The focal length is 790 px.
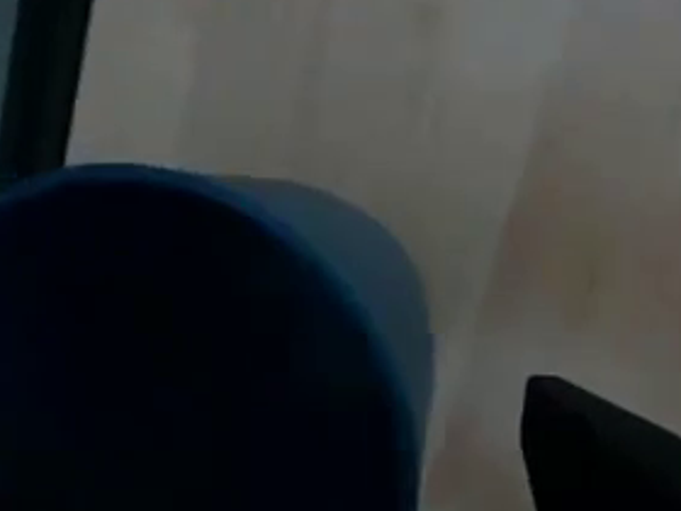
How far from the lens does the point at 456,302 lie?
20.0cm

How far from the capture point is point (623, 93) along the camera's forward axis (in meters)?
0.18

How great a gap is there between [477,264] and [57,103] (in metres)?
0.12

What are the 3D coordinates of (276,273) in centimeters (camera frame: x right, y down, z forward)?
(-1.6, 0.5, 19.7)

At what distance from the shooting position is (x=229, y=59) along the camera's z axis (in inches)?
7.99

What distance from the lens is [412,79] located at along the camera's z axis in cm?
19.4

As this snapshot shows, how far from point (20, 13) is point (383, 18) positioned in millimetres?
101

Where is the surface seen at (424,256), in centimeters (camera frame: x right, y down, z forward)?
(2.1, 0.0, 20.0)

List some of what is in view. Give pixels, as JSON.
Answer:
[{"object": "small dark blue cup", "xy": [159, 412]}]

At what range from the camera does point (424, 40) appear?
0.630 ft

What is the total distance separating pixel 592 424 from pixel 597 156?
0.11 meters

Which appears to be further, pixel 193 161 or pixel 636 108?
pixel 193 161

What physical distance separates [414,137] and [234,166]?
0.05m

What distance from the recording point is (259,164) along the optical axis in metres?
0.20

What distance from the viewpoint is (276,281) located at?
0.20 meters

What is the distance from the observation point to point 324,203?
0.628 feet
